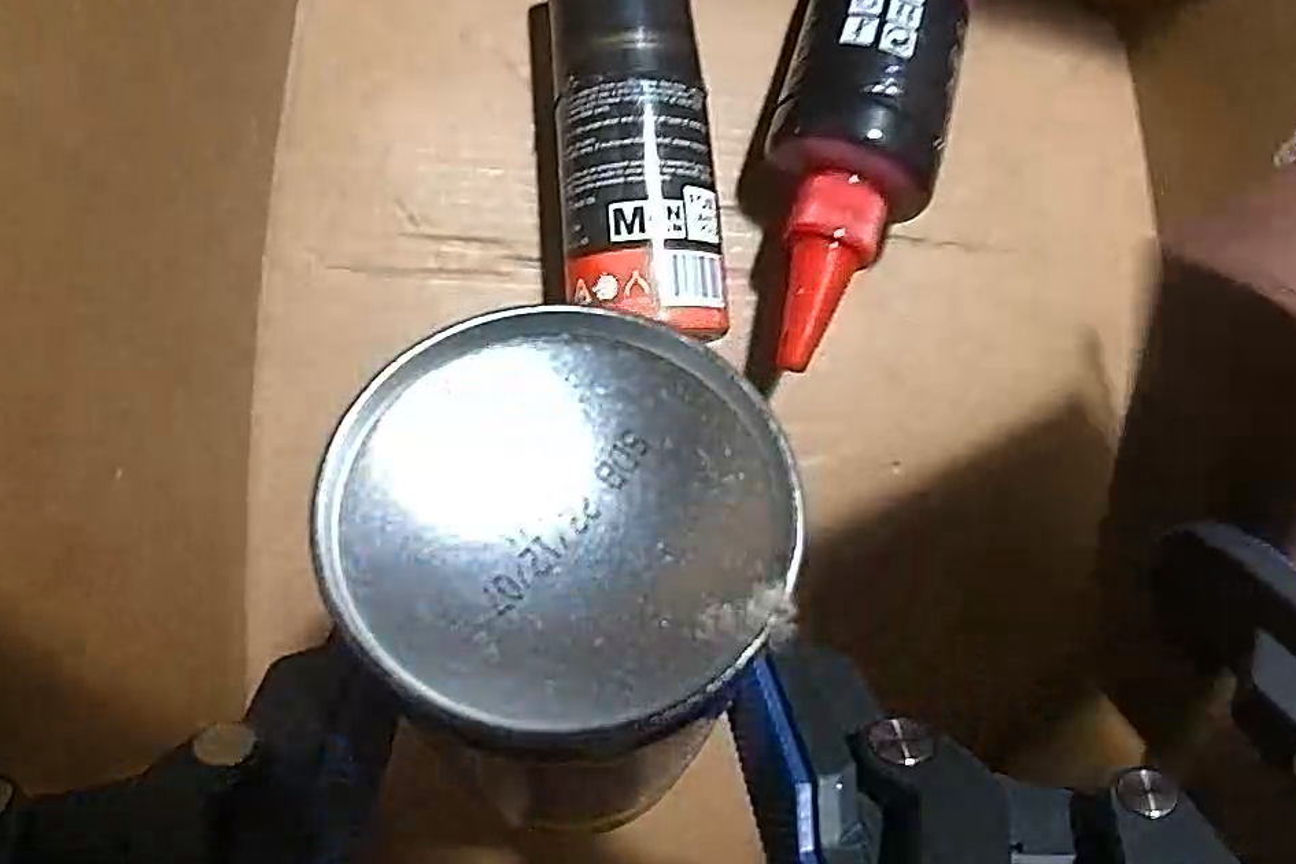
Operator: Would a depth camera at this viewpoint give the black-labelled bottle near x=872, y=81 a lesser depth reading than the blue can near x=556, y=535?
[A] no [B] yes
Robot: A
Operator: If the photo were rotated 180 degrees, which side of the black-labelled bottle near x=872, y=81 would the blue can near x=556, y=535 be on, left or right?
[A] left [B] right
Robot: B
Operator: Looking from the camera, where would a wedge on the black-labelled bottle near x=872, y=81 stop it from drifting sideways into the blue can near x=556, y=535, right or left?
[A] right [B] left
Robot: B
Operator: If the photo were read like a map with north at the top, which of the black spray can near x=634, y=133 or the blue can near x=556, y=535 would be further south?
[A] the black spray can [B] the blue can
Robot: B
Operator: First claim: the blue can near x=556, y=535 is nearer the camera than the black-labelled bottle near x=872, y=81. Second claim: the black-labelled bottle near x=872, y=81 is nearer the camera than the blue can near x=556, y=535. Which is false, the second claim or the first claim?
[A] the first claim [B] the second claim
Robot: B
Operator: Suppose two grippers wait at opposite side edges of the image. Which one, left or right, has the shorter reach to the cardboard box near x=18, y=133?
[A] right [B] left
Robot: B
